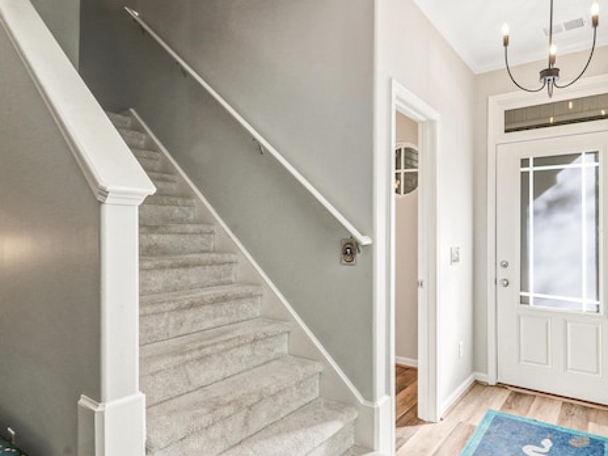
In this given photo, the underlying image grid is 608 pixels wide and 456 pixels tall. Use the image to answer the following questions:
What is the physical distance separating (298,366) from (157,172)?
188 cm

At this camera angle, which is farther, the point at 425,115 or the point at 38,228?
the point at 425,115

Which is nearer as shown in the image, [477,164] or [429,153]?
[429,153]

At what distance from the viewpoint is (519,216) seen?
3.36 meters

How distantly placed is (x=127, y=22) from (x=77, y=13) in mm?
535

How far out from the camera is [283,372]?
2.22m

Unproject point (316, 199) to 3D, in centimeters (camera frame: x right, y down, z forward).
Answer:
(7, -16, 239)

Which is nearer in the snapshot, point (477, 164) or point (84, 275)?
point (84, 275)

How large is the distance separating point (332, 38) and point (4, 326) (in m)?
2.11

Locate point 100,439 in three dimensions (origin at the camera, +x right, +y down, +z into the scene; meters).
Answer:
(-0.64, 0.67, 1.40)

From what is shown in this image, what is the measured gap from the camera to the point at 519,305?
3.34m

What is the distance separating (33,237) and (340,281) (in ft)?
4.57

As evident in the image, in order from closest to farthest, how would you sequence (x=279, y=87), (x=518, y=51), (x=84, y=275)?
(x=84, y=275)
(x=279, y=87)
(x=518, y=51)

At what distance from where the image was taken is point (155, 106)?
3520 mm

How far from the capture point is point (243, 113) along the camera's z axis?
2.77 m

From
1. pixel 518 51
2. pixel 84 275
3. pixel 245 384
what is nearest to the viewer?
pixel 84 275

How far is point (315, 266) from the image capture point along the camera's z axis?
242cm

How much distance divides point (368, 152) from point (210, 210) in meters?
1.30

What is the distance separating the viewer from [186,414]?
178 centimetres

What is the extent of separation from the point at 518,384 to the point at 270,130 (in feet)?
9.19

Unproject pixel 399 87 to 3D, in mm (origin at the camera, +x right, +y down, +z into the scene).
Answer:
(540, -795, 2393)

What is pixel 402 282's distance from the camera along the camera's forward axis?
409 centimetres

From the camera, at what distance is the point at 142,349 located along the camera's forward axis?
2.03 m
